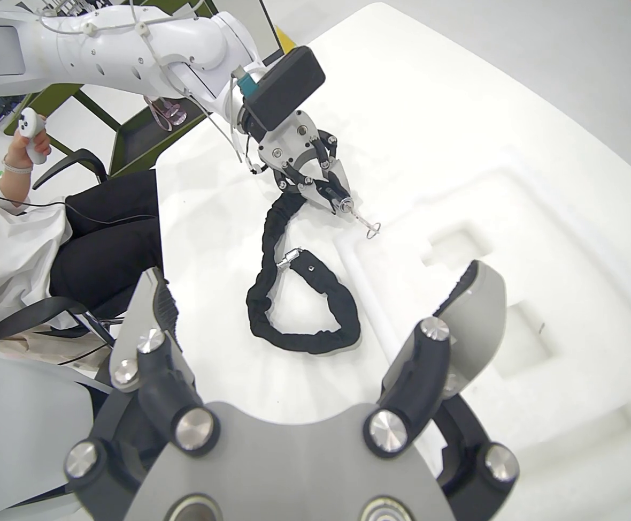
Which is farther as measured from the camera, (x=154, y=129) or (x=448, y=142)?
(x=154, y=129)

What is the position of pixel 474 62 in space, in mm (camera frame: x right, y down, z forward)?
(227, -281, 348)

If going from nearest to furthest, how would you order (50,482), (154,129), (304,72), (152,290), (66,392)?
1. (152,290)
2. (304,72)
3. (50,482)
4. (66,392)
5. (154,129)

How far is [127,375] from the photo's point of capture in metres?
0.073

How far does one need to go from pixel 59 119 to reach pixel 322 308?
14.581ft

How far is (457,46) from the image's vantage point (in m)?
0.367

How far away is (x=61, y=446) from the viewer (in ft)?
1.066

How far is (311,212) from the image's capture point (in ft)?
1.192

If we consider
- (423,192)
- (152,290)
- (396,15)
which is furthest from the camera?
(396,15)

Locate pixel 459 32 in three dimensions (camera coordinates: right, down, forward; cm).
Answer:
(72.2, -113.9, 120.6)

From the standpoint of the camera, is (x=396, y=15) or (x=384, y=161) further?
(x=396, y=15)

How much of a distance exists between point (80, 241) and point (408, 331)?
2.651 feet

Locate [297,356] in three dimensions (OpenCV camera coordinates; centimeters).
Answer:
(-2.4, 11.5, 30.3)

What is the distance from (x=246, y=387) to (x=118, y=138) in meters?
1.243

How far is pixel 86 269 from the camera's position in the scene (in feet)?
1.924

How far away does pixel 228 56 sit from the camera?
10.84 inches

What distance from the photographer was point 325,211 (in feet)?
1.167

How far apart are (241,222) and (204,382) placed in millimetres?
239

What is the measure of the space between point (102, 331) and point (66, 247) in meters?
0.251

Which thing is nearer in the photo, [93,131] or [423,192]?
[423,192]

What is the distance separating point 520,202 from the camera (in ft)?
0.787

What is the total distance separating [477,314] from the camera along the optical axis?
8.4 cm

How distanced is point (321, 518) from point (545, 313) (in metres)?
0.247
